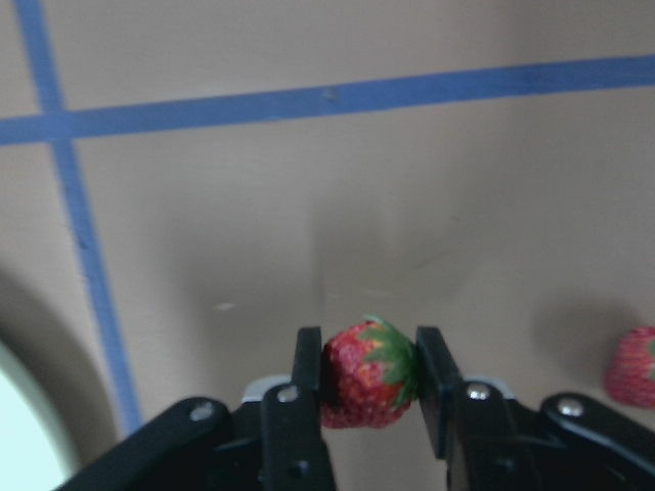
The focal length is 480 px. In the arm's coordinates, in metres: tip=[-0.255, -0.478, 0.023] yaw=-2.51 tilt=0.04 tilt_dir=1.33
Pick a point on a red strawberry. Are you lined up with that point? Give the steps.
Red strawberry: at (365, 373)
Spot straight below the gripper: (370, 359)
Gap right in the picture: about -0.002 m
Gap up in the picture: about 0.006 m (measured parallel to the ground, though from here the point appears below the landing spot)
Picture right, in the arm's axes = (cos(yaw), sin(yaw)) = (cos(-2.51), sin(-2.51)) = (-0.807, -0.590)
Picture up, in the arm's axes = (-sin(yaw), cos(yaw)) = (0.590, -0.807)
Move = gap right * picture right + gap up * picture up = -0.002 * (-0.807, -0.590) + 0.006 * (0.590, -0.807) = (0.005, -0.004) m
Goal = tip + move = (-0.255, -0.478) + (0.005, -0.004) = (-0.250, -0.482) m
Distance to move = sqrt(0.005^2 + (-0.004)^2) = 0.006 m
Lined up (within 0.02 m)? 0.006 < 0.02, so yes
